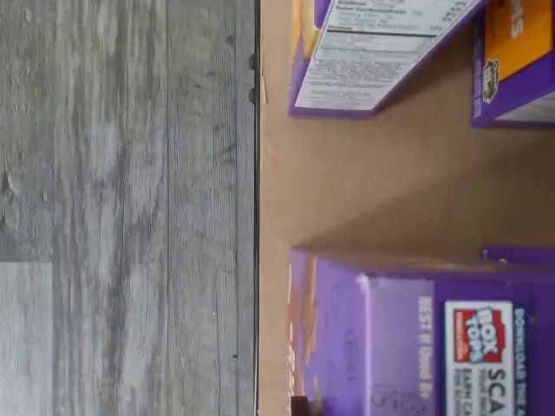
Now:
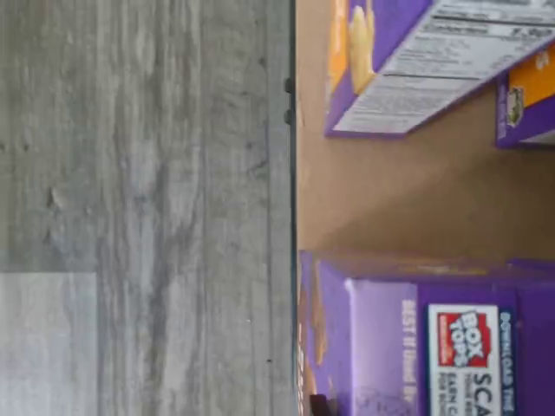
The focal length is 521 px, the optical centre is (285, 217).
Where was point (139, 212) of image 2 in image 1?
[98, 198]
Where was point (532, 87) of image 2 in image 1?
[506, 57]
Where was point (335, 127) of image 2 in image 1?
[296, 104]
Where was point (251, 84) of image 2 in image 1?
[218, 64]
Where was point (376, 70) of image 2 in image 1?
[319, 25]
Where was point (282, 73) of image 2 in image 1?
[249, 50]
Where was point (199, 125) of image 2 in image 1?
[163, 106]
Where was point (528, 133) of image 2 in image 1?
[502, 109]
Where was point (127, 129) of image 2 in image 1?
[86, 110]
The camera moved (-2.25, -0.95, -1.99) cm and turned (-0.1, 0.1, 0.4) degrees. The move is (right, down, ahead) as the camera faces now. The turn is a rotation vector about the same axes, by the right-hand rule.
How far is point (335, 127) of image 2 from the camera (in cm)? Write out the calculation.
Match in image 1: (296, 104)
Lens distortion: small
With the camera's turn undone = (296, 104) rotated by (0.1, -0.1, -0.4) degrees = (294, 103)
Disparity in x = 294 - 335 = -41 px
Pixels from centre = 294 - 285 = 9 px
Depth = (focal length * move right - pixels from centre * move ahead) / disparity = (521 * (-2.25) - 9 * (-1.99)) / (-41) = (-1172.25 - (-17.91)) / (-41) = -1154.34 / (-41) = 28.2 cm
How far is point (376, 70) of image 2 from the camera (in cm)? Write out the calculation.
Match in image 1: (319, 25)
Lens distortion: small
With the camera's turn undone = (319, 25) rotated by (0.1, -0.1, -0.4) degrees = (317, 24)
Disparity in x = 317 - 376 = -59 px
Pixels from centre = 317 - 285 = 32 px
Depth = (focal length * move right - pixels from centre * move ahead) / disparity = (521 * (-2.25) - 32 * (-1.99)) / (-59) = (-1172.25 - (-63.68)) / (-59) = -1108.57 / (-59) = 18.8 cm
